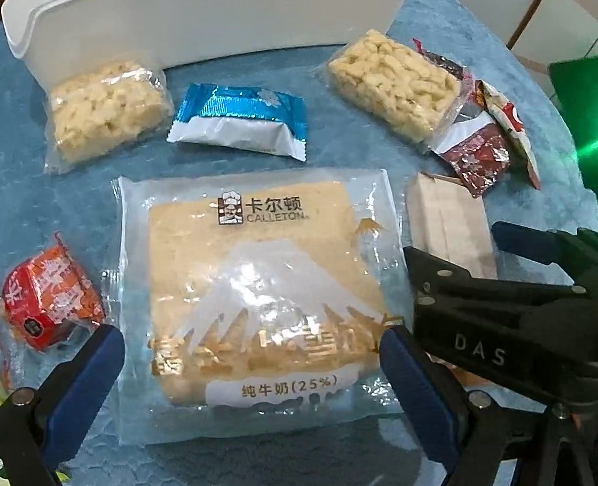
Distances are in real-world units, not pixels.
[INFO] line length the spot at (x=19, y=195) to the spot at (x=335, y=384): 209 mm
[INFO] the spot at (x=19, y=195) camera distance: 149 mm
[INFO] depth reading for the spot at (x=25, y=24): 108 mm
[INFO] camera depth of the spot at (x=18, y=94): 176 mm
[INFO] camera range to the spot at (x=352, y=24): 225 mm
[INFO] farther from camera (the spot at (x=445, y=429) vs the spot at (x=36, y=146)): The spot at (x=36, y=146)
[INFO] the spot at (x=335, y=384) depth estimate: 122 mm
